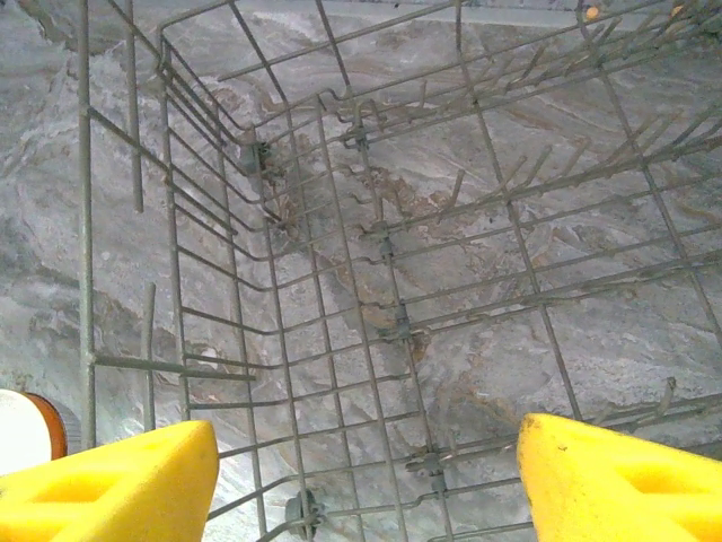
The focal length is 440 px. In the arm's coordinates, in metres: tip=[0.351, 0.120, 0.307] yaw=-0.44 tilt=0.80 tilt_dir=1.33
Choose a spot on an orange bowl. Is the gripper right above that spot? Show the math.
Orange bowl: at (28, 428)
Where the gripper would land: (439, 429)
Offset right in the image ≈ -0.334 m
Offset up in the image ≈ 0.006 m
Image right, in the arm's axes = (cos(yaw), sin(yaw)) = (cos(-0.44), sin(-0.44)) = (0.905, -0.426)
Image up, in the arm's axes = (-sin(yaw), cos(yaw)) = (0.426, 0.905)
Move = offset right · image right + offset up · image up = -0.334 · (0.905, -0.426) + 0.006 · (0.426, 0.905) = (-0.300, 0.148) m
Goal = tip + move = (0.351, 0.120) + (-0.300, 0.148) = (0.051, 0.268) m
Distance to move = √((-0.300)² + 0.148²) = 0.335 m
Lined up (within 0.02 m)? 0.335 ≥ 0.02, so no
